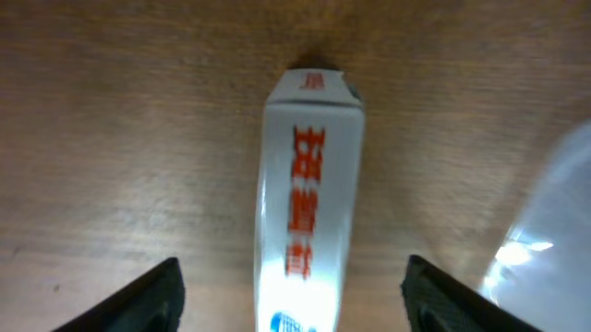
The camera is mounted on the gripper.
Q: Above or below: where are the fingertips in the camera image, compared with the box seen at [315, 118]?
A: below
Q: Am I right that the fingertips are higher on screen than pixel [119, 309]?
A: yes
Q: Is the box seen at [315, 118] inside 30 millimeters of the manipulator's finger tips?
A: no
